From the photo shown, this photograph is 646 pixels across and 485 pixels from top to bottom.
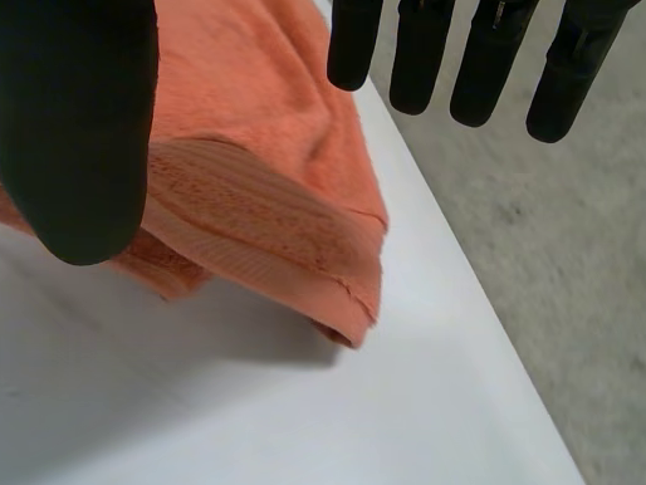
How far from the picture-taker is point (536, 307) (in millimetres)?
549

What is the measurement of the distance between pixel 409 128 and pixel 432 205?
11.4cm

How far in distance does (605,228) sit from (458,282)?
0.170m

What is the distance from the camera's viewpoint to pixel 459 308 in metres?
0.477

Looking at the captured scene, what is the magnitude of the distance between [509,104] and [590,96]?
3.35 inches

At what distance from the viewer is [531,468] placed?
433mm

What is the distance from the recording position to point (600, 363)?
1.691 feet

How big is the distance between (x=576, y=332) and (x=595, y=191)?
0.154m

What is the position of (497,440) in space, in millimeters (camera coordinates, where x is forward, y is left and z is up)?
(405, -144, -163)

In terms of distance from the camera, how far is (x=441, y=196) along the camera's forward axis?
0.603m

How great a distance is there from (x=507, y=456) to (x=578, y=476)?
181mm

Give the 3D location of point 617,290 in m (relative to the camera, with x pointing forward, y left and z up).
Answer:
(0.507, -0.311, -0.051)

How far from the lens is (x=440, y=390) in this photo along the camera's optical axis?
37.6cm

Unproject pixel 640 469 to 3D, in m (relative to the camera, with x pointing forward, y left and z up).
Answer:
(0.498, -0.328, -0.235)

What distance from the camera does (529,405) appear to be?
0.502m

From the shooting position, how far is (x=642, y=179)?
494mm

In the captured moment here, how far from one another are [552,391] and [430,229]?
0.226 m

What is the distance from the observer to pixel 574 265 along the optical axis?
1.732ft
